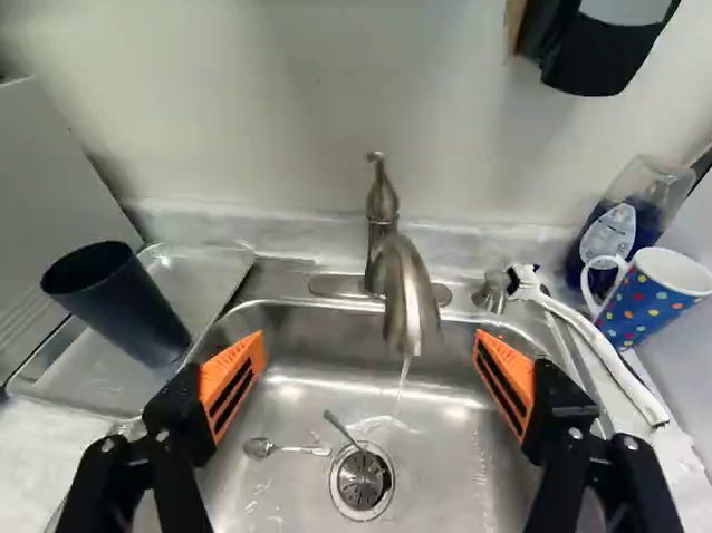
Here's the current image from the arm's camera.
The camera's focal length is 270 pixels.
Measure how far the faucet located at (411, 293) and the spot at pixel (608, 504) are from each other.
(A) 0.111 m (B) 0.218 m (C) 0.155 m (D) 0.079 m
(C) 0.155 m
Measure how far the tray located at (212, 279) and the spotted mug located at (645, 303) are from each other.
(A) 0.394 m (B) 0.133 m (C) 0.229 m (D) 0.678 m
(D) 0.678 m
Measure how far the dark cup located at (116, 303) and the sink located at (462, 446) are from each other.
(A) 0.178 m (B) 0.317 m (C) 0.564 m
(C) 0.564 m
Measure how far the spot at pixel (599, 315) and the spot at pixel (532, 375) are from each other.
(A) 0.388 m (B) 0.793 m (C) 1.620 m (D) 0.190 m
(A) 0.388 m
Measure how far the spot at pixel (638, 417) and the spot at pixel (282, 465) are from each other.
(A) 0.304 m (B) 0.541 m
(B) 0.541 m
Measure how far the spot at pixel (287, 333) and the spot at pixel (393, 320) are from each other.
(A) 1.026 m (B) 0.605 m (C) 0.357 m
(C) 0.357 m
